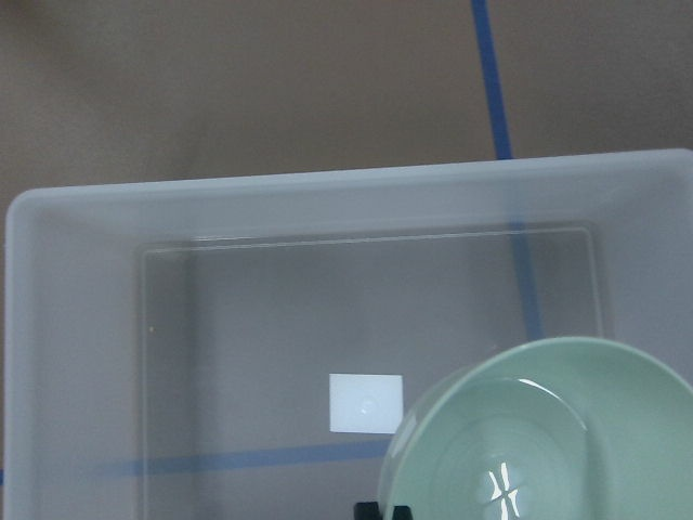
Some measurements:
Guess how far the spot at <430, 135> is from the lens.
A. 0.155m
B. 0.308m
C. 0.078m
B.
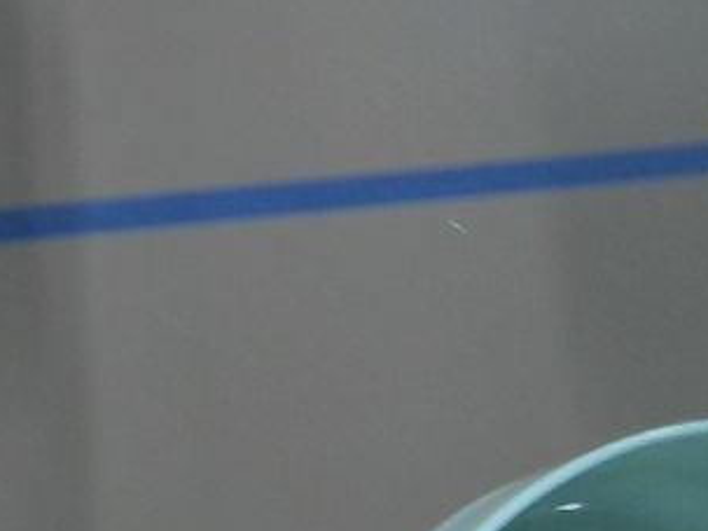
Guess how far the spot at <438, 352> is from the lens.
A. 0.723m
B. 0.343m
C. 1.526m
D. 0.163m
B.
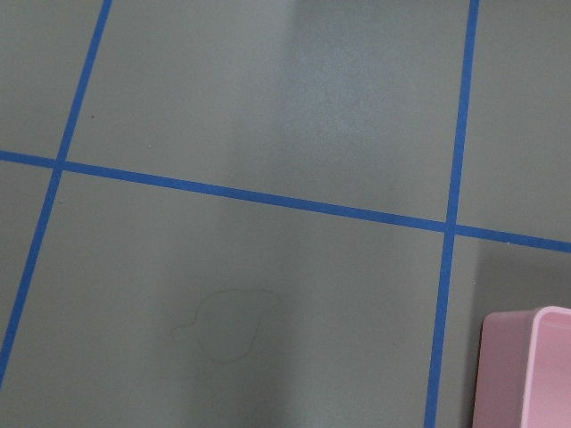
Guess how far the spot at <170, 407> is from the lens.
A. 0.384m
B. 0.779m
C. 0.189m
A.
